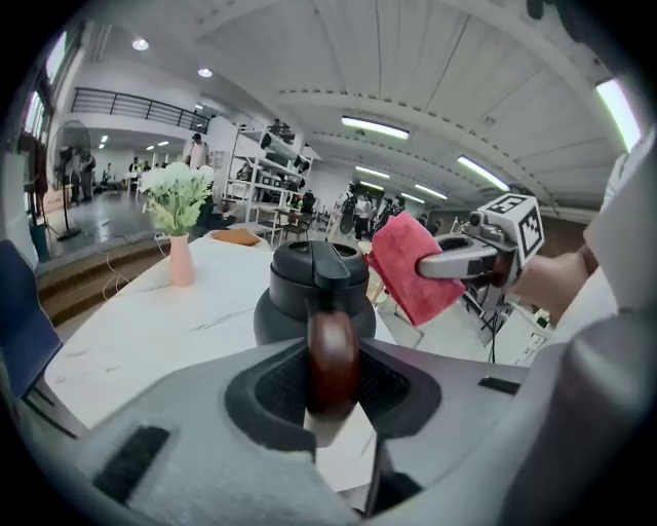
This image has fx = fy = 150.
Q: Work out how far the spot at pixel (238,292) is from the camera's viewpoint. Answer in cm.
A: 36.4 centimeters
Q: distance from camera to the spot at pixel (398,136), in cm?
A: 212.6 centimeters
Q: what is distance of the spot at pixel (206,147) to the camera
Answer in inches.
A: 106.3 inches
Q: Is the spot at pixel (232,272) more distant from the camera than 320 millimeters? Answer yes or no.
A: yes
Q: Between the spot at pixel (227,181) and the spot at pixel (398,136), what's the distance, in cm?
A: 304.6 centimeters
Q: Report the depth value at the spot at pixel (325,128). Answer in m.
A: 3.322 meters
